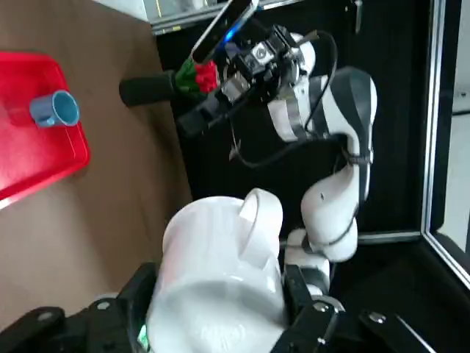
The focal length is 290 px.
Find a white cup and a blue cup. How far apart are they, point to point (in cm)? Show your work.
White cup: pixel (217, 301), depth: about 12.2 cm
Blue cup: pixel (56, 109), depth: about 62.9 cm
Offset across the image: about 44.5 cm
Depth offset = 62.9 - 12.2 = 50.7 cm
Total distance = sqrt(offset across the image^2 + depth offset^2) = sqrt(44.5^2 + 50.7^2) = 67.5 cm
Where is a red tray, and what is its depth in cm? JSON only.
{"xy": [38, 156], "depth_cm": 62.1}
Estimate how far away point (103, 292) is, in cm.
77.2
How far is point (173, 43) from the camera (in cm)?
130.5
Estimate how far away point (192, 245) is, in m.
0.14
